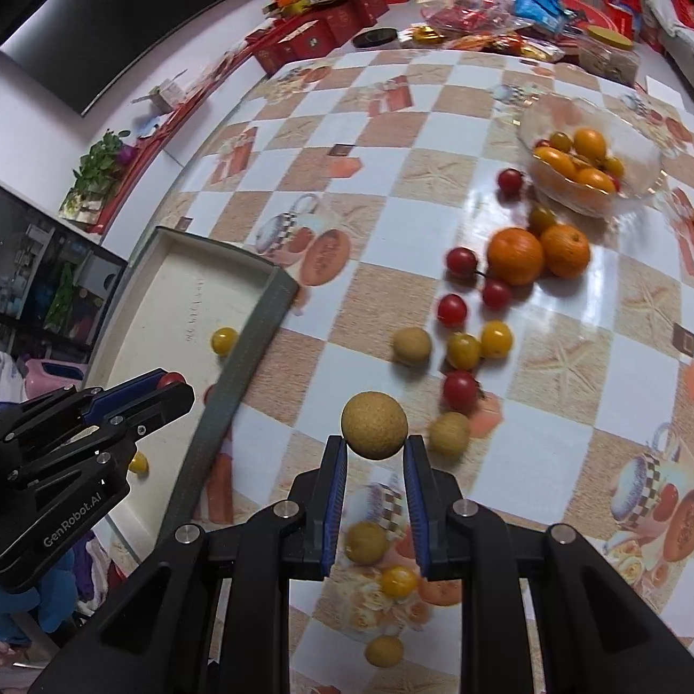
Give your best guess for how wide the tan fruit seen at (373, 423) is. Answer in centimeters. 2.5cm or so.
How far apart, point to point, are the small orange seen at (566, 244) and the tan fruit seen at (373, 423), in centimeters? Just about 16.4cm.
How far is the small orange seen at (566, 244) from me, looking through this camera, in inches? It's about 6.7in away.
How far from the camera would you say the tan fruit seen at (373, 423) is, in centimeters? Close to 11.5cm.
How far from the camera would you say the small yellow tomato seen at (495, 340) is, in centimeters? It's 18.4cm away.
